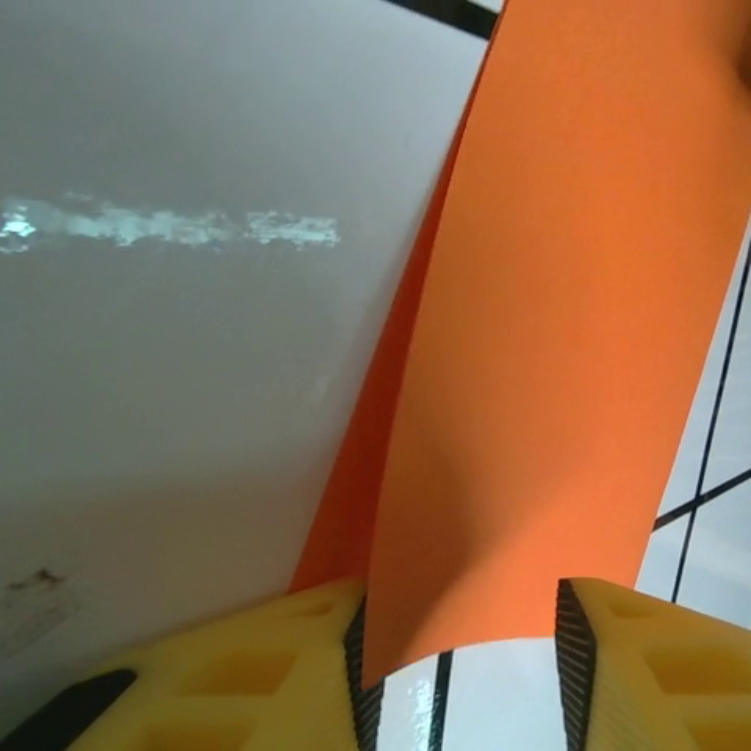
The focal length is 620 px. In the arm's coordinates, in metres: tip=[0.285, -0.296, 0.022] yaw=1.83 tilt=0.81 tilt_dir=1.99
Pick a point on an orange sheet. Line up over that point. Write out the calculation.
Orange sheet: pixel (617, 133)
Spot straight below the gripper: (420, 570)
Gap right in the image ≈ 0.047 m
Gap up in the image ≈ 0.068 m
Image right, in the arm's axes = (cos(yaw), sin(yaw)) = (cos(1.83), sin(1.83)) = (-0.256, 0.967)
Image up, in the arm's axes = (-sin(yaw), cos(yaw)) = (-0.967, -0.256)
Move = gap right × image right + gap up × image up = 0.047 × (-0.256, 0.967) + 0.068 × (-0.967, -0.256) = (-0.078, 0.028) m
New position = tip + move = (0.285, -0.296) + (-0.078, 0.028) = (0.207, -0.268) m
Length of the move = √((-0.078)² + 0.028²) = 0.083 m
Lined up to begin with (within 0.02 m)? 0.083 ≥ 0.02, so no
